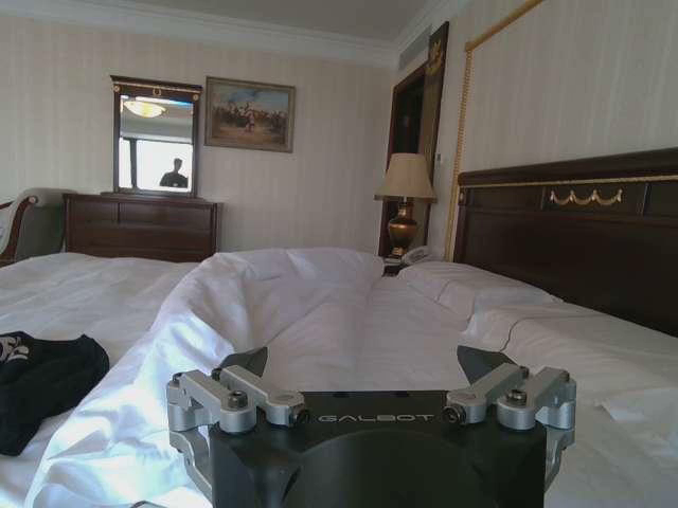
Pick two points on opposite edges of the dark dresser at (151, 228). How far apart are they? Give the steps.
True size ≈ 114.7 cm
Edge pixels: (66, 223), (218, 232)
Size in pixels = √((218 − 66)² + (232 − 223)²) = 152 px
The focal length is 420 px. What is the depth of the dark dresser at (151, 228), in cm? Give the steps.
Distance = focal length × true size / size in pixels = 420 × 114.7 / 152 = 316.9 cm
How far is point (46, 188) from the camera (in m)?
3.05
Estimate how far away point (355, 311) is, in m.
1.10
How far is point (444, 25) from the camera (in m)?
2.86
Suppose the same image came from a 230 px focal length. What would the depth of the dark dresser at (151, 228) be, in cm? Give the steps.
Distance = focal length × true size / size in pixels = 230 × 114.7 / 152 = 173.6 cm
